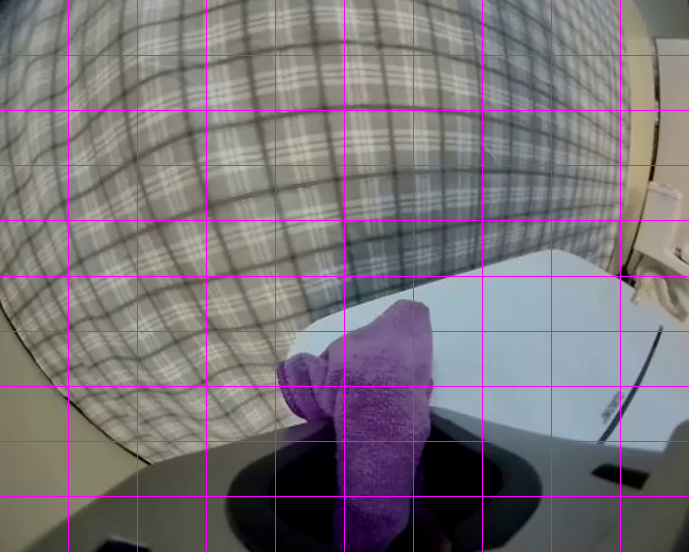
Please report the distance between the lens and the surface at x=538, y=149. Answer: 295 mm
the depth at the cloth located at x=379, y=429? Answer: 66 mm
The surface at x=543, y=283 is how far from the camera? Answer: 177 mm
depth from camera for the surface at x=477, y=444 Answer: 50 mm
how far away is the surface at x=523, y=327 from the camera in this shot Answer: 136 mm
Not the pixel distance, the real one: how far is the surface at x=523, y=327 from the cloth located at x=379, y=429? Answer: 150 mm
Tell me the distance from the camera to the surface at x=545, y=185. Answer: 332 mm
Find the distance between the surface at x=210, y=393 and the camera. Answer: 327 mm
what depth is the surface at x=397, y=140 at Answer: 250 mm
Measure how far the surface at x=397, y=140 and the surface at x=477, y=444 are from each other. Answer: 302 mm
